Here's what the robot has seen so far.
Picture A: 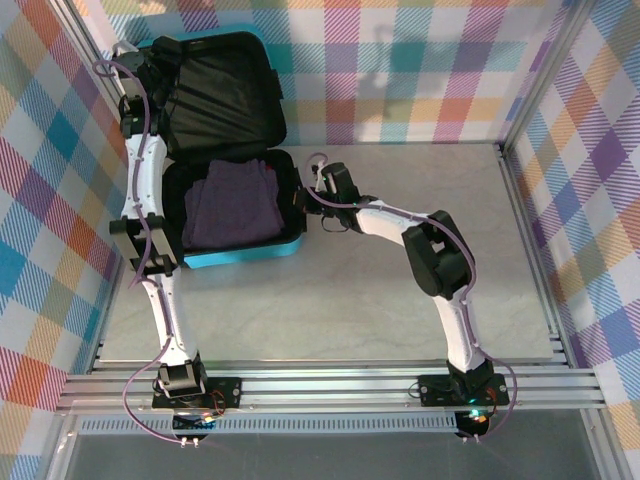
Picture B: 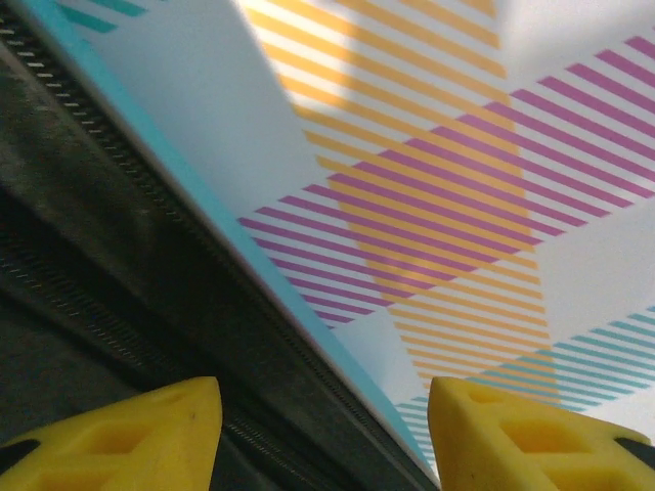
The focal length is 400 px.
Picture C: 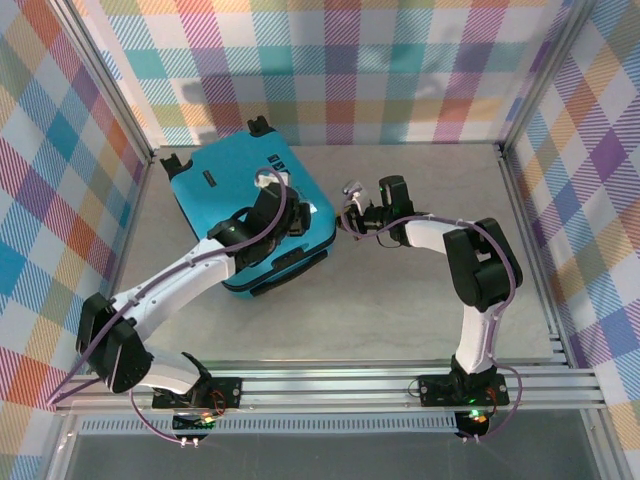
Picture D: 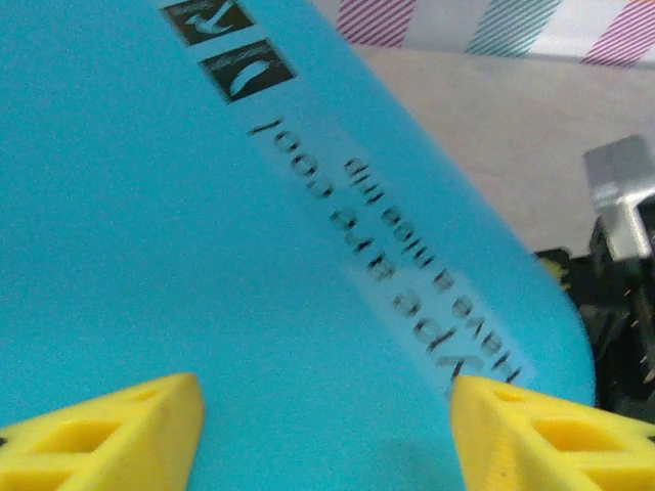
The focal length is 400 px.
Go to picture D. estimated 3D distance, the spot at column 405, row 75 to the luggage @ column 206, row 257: 42.8 cm
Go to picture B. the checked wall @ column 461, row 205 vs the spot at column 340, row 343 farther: The spot at column 340, row 343
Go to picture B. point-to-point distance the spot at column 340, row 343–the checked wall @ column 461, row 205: 10.2 cm
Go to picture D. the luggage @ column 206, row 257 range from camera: 11.8 cm
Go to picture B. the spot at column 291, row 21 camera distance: 14.8 cm
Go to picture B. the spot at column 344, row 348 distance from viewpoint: 23.5 cm
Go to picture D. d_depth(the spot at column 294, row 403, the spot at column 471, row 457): 2.5 cm
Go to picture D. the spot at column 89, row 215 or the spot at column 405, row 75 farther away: The spot at column 405, row 75
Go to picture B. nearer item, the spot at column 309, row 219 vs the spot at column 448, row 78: The spot at column 448, row 78
